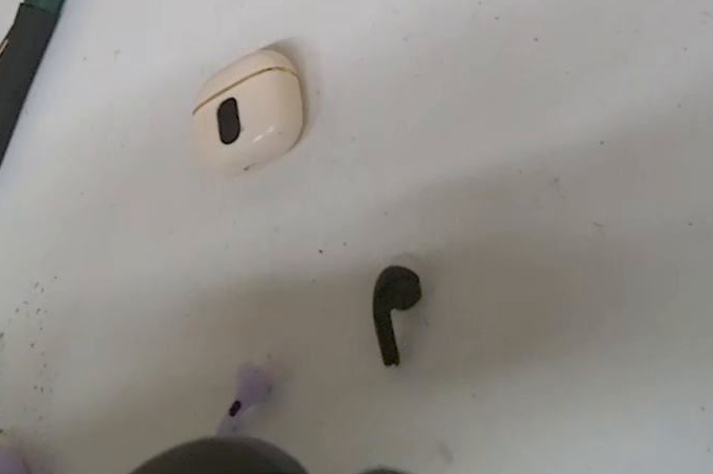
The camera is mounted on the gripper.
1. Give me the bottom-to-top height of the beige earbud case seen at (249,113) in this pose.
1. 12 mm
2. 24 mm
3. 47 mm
2
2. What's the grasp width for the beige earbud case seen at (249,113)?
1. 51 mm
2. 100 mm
1
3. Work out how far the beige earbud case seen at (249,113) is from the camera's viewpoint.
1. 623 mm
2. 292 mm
2
